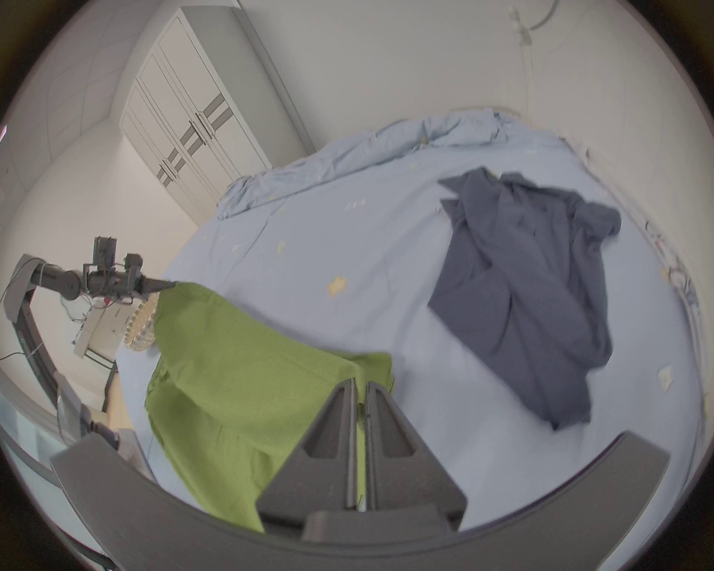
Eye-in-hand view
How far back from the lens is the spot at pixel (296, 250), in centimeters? Approximately 40.4cm.
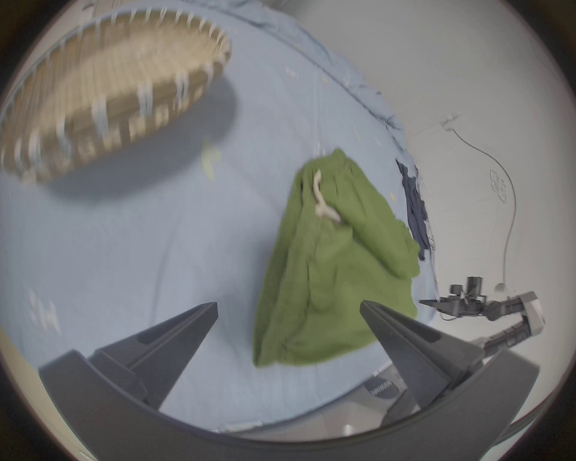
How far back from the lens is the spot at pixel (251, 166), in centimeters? Approximately 17.2cm.
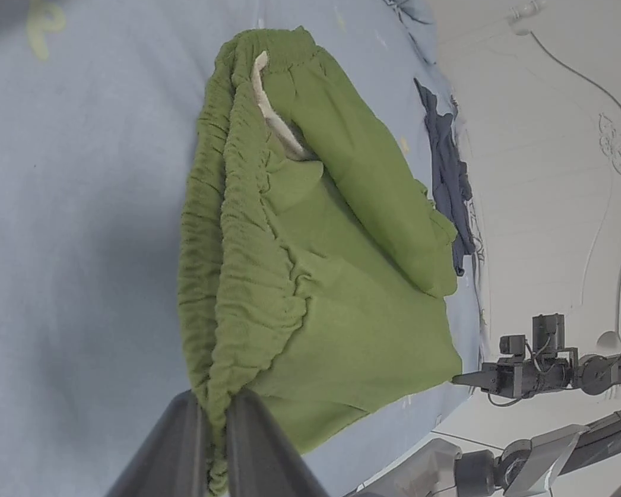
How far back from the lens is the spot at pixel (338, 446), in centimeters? Approximately 26.0cm.
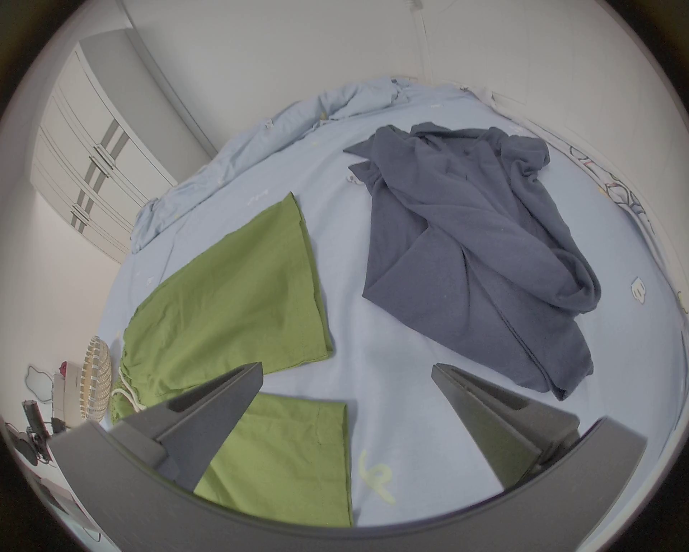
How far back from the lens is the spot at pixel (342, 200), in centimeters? Approximately 25.5cm.
